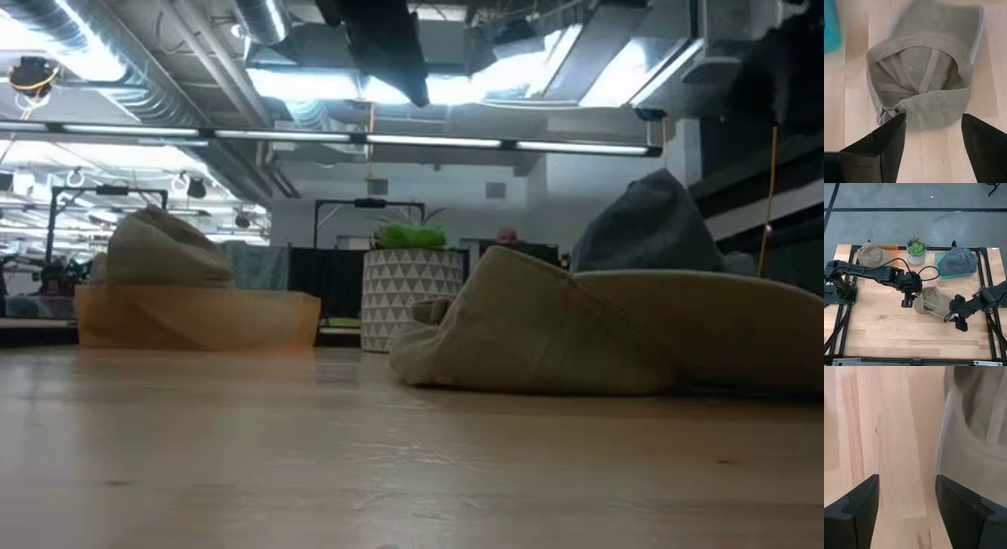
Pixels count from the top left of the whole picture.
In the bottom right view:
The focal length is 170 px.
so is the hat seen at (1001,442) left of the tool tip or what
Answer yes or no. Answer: No
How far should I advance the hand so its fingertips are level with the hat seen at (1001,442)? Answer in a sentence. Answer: Along the gripper's pointing direction, the hat seen at (1001,442) lies ahead of the fingertips by 11.5 centimetres.
